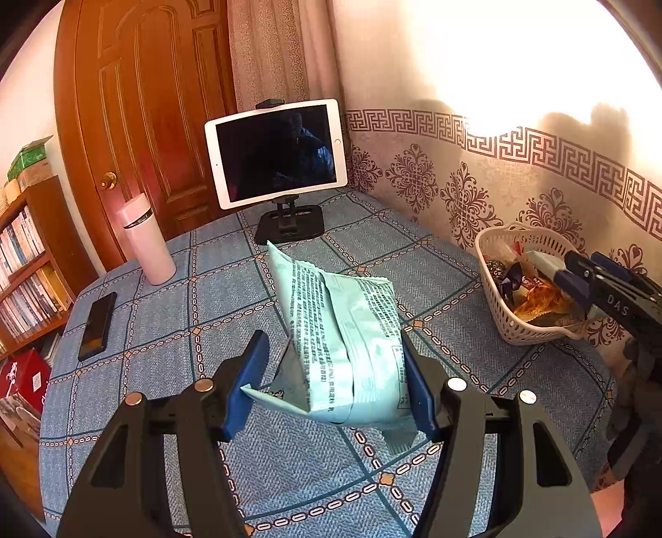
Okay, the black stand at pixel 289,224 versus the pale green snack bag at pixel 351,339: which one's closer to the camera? the pale green snack bag
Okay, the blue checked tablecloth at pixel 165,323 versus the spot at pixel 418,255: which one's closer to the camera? the blue checked tablecloth at pixel 165,323
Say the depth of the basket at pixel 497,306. 21.6 cm
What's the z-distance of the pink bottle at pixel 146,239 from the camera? 35.6 cm
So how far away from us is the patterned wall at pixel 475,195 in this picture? 30.7 cm
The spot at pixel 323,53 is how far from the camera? 41.8 cm
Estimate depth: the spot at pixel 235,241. 49.2 cm
